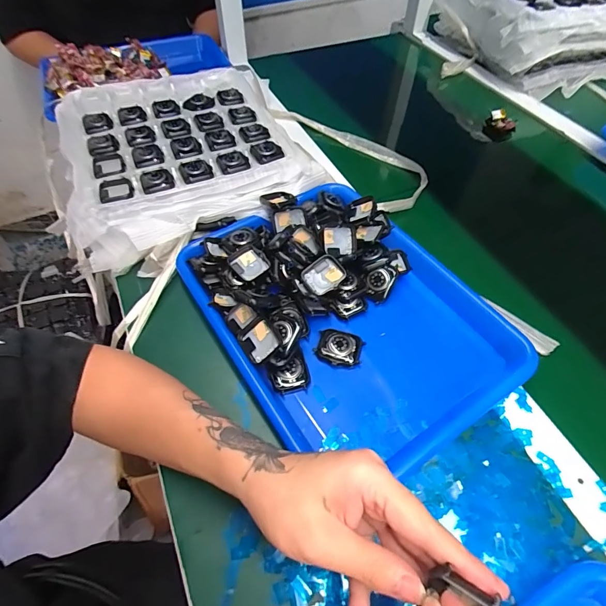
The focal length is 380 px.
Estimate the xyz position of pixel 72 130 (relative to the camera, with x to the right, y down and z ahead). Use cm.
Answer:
(-33.2, -24.9, 54.0)

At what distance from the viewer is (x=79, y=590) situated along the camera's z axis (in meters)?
0.351

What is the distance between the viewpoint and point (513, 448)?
336 millimetres

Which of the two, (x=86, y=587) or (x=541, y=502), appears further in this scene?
(x=86, y=587)

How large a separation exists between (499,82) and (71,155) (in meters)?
0.767

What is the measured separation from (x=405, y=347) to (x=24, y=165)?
4.929 ft

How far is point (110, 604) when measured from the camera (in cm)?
35.1

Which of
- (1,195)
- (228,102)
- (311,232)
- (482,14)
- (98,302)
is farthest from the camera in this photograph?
(1,195)

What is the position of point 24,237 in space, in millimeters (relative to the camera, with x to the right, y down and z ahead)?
(-1093, -256, 1470)

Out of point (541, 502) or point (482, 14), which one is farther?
point (482, 14)

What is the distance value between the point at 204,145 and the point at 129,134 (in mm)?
112

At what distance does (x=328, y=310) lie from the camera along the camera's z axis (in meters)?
0.408

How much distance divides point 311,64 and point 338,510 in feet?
2.985

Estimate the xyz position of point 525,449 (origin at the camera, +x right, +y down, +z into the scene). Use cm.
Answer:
(19.9, 13.1, 33.6)

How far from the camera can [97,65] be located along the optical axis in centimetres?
70.0

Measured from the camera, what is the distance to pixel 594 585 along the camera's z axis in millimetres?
261

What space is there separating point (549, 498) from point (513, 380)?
9.8cm

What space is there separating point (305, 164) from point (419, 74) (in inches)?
24.43

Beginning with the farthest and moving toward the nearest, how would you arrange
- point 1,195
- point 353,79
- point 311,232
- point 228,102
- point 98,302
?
point 1,195 → point 353,79 → point 98,302 → point 228,102 → point 311,232

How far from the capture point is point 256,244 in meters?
0.431

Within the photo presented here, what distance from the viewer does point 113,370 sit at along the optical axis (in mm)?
313

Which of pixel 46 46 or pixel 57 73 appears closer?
pixel 57 73

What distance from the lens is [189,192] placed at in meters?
0.464
